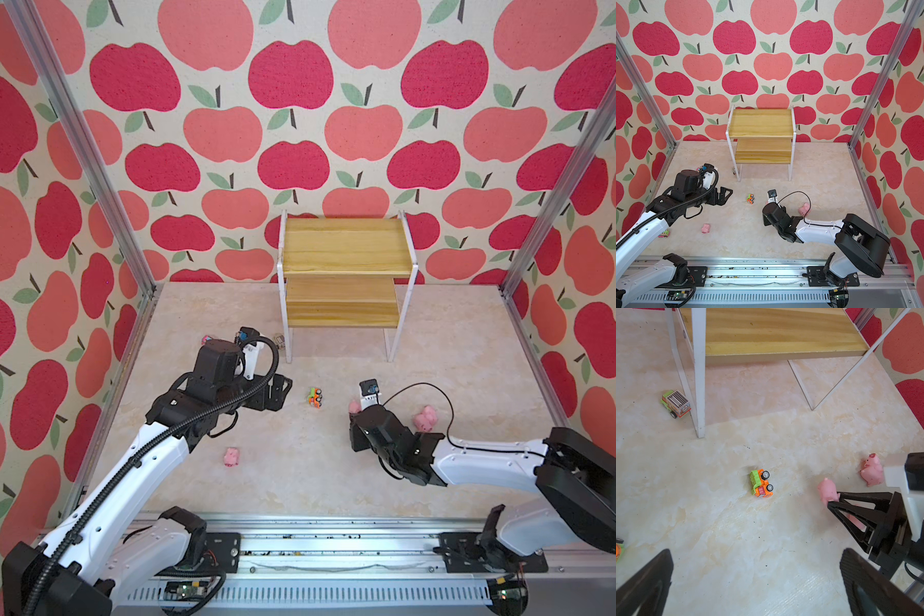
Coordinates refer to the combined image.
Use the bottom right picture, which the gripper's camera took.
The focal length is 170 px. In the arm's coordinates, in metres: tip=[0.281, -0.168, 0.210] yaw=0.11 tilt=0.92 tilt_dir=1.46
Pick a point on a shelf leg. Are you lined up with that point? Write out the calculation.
Shelf leg: at (698, 385)
Spot straight below the gripper: (720, 546)
Offset right in the picture ~ -0.052 m
Offset up in the picture ~ 0.169 m
Picture right, in the arm's axes = (cos(yaw), sin(yaw)) = (cos(0.11), sin(0.11)) = (0.994, 0.110)
Picture up, in the arm's axes = (-sin(yaw), cos(yaw)) = (-0.110, 0.994)
Move = offset right * picture right + offset up * picture up = -0.052 * (0.994, 0.110) + 0.169 * (-0.110, 0.994) = (-0.070, 0.162) m
New position = tip + move = (0.281, -0.168) + (-0.070, 0.162) = (0.211, -0.006) m
Distance to move = sqrt((-0.070)**2 + 0.162**2) = 0.176 m
Lined up (within 0.02 m)? 0.176 >= 0.02, so no
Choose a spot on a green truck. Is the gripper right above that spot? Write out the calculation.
Green truck: at (675, 403)
Spot straight below the gripper: (720, 546)
Offset right in the picture ~ -0.094 m
Offset up in the picture ~ 0.206 m
Picture right, in the arm's axes = (cos(yaw), sin(yaw)) = (cos(0.11), sin(0.11)) = (0.994, 0.110)
Picture up, in the arm's axes = (-sin(yaw), cos(yaw)) = (-0.110, 0.994)
Move = offset right * picture right + offset up * picture up = -0.094 * (0.994, 0.110) + 0.206 * (-0.110, 0.994) = (-0.116, 0.194) m
New position = tip + move = (0.281, -0.168) + (-0.116, 0.194) = (0.165, 0.026) m
Distance to move = sqrt((-0.116)**2 + 0.194**2) = 0.226 m
Lined up (within 0.02 m)? 0.226 >= 0.02, so no
